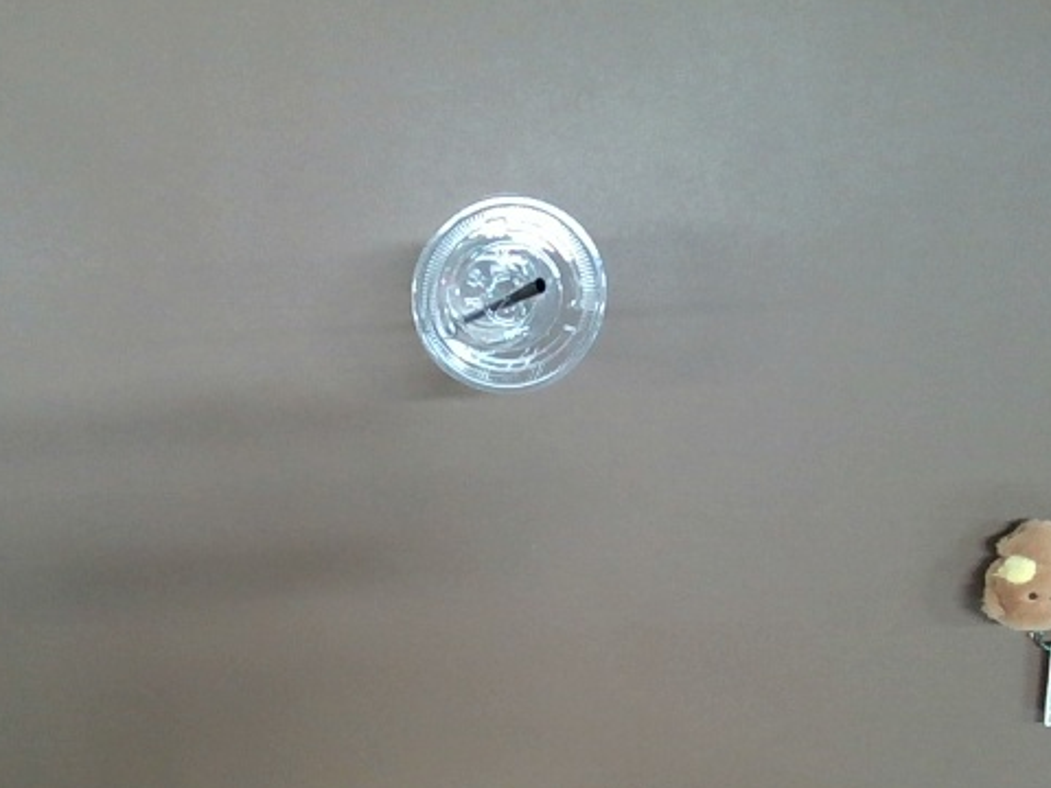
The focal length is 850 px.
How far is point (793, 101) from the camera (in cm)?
52.6
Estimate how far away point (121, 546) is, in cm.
61.6
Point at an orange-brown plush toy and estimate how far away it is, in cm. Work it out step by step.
Position in the image: (1034, 585)
Endpoints: (1029, 632), (1046, 522)
Span in pixels = √((1046 − 1029)² + (632 − 522)²) = 111 px
Actual span ≈ 7.8 cm
Depth = focal length × actual span / span in pixels = 850 × 7.8 / 111 = 59.7 cm
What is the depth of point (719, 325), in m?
0.563
